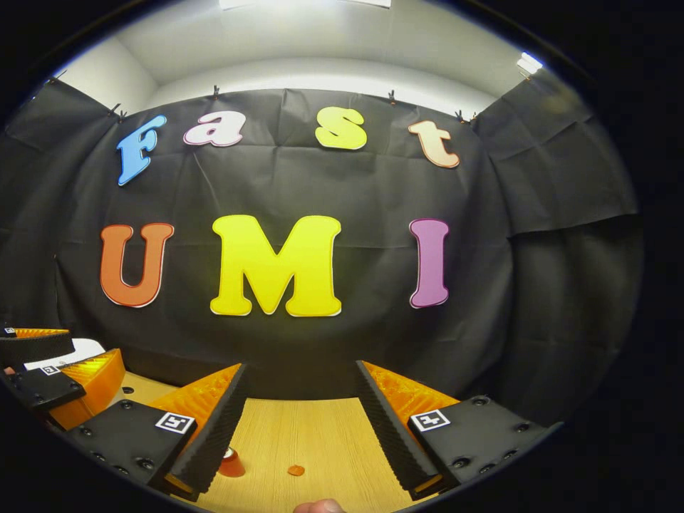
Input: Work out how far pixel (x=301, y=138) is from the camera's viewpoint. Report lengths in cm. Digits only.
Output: 71
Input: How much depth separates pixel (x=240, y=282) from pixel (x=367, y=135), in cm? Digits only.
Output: 24
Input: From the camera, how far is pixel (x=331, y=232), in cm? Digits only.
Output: 64
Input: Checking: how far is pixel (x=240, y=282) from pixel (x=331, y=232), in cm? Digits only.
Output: 30
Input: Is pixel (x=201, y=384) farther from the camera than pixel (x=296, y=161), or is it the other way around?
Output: pixel (x=296, y=161)
